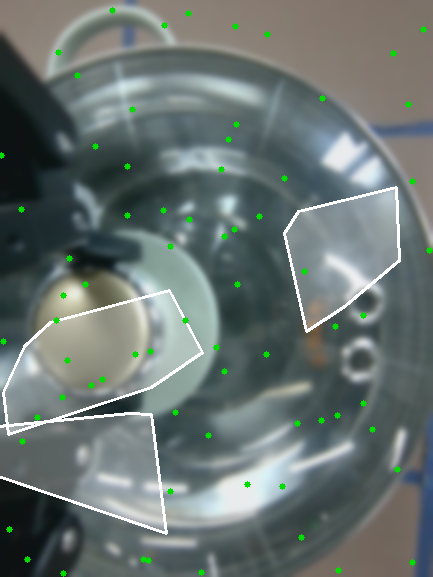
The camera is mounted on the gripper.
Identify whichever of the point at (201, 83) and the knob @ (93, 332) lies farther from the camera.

the point at (201, 83)

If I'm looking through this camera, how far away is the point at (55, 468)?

around 9.7 cm

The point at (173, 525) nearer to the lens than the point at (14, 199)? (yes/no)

no

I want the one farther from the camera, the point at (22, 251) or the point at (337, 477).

the point at (337, 477)

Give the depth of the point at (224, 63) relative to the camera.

around 16.9 cm

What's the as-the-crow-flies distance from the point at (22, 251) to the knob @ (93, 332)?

around 4.9 cm

